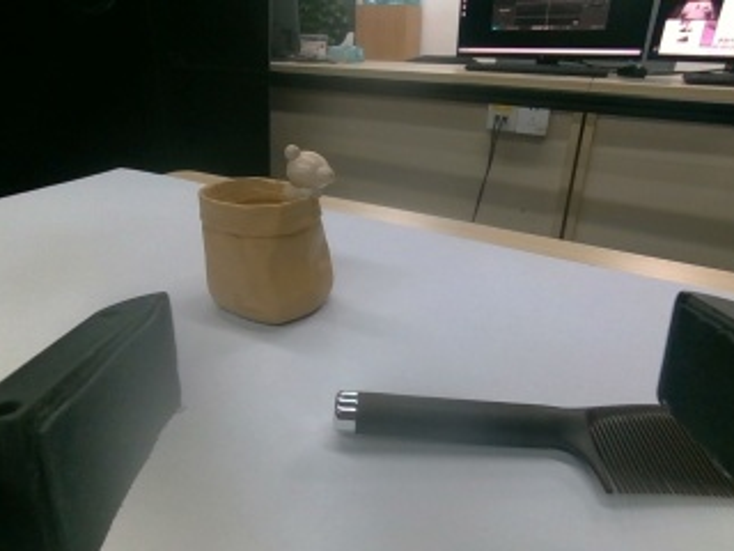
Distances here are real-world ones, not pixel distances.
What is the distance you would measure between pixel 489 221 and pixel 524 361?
135.5 cm

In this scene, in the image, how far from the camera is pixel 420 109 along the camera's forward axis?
1554 mm

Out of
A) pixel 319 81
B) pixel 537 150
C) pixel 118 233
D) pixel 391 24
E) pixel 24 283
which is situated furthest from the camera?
pixel 391 24

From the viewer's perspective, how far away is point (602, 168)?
1365mm

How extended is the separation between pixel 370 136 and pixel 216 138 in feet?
1.68

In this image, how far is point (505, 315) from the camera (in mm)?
333

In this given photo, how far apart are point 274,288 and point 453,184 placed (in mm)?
1372

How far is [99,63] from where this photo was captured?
4.007 feet

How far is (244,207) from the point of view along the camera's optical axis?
28.8 centimetres

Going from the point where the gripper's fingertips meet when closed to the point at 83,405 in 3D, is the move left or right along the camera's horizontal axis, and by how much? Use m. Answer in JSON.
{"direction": "left", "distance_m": 0.046}

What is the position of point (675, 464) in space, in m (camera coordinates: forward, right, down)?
(0.207, 0.130, 0.080)

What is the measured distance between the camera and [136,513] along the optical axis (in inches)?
7.64

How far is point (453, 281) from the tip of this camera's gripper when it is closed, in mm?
274

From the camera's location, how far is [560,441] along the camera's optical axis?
22.1 cm

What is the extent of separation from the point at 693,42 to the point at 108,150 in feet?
5.48

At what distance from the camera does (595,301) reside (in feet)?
1.15

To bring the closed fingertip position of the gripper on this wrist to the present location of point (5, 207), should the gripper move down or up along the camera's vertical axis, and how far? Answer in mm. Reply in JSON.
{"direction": "up", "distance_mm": 78}

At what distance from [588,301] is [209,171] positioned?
1.32m

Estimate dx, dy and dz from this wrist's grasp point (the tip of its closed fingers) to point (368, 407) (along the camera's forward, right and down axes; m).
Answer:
(0.111, -0.010, 0.053)

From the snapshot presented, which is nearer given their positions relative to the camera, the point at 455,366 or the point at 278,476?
the point at 278,476

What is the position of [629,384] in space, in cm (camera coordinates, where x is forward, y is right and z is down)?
(26.6, 14.2, 5.9)

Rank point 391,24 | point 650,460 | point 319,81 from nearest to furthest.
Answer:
point 650,460
point 319,81
point 391,24

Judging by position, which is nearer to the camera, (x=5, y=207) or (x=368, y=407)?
(x=368, y=407)

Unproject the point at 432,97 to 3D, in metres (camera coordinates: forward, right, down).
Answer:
(1.516, 0.200, -0.543)

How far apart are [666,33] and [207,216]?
1.67 metres

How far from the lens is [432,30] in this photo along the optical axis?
2645mm
